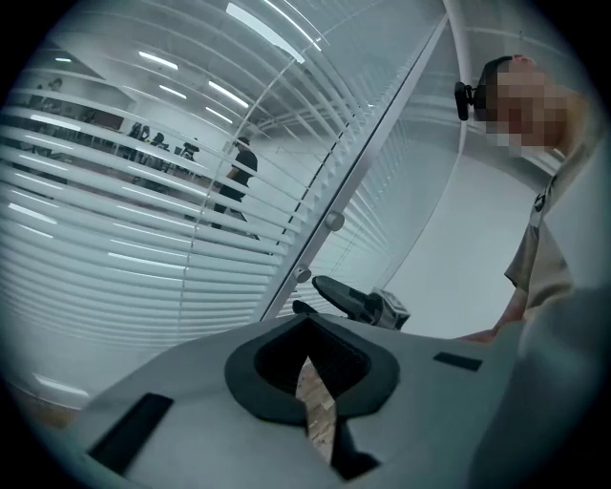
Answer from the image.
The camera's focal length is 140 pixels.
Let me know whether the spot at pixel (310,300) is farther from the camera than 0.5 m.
no
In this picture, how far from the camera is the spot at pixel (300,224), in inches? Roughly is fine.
Maybe 9 in.
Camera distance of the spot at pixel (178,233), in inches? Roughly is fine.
Around 6 in.
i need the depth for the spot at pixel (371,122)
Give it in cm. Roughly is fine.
Maybe 19 cm.
